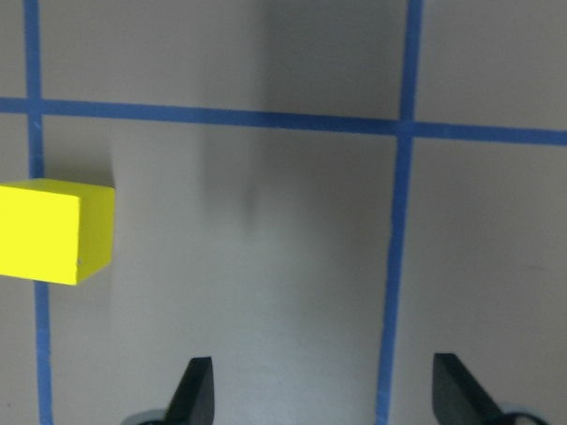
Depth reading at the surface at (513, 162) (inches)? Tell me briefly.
11.0 inches or so.

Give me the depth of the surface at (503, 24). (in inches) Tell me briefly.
It's 10.6 inches away.

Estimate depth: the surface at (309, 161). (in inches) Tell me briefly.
About 11.1 inches.

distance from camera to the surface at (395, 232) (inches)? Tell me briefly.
Somewhere near 11.3 inches.

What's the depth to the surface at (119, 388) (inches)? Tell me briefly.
That's 12.1 inches.

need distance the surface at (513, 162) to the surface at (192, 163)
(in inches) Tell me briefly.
Looks like 8.2 inches.

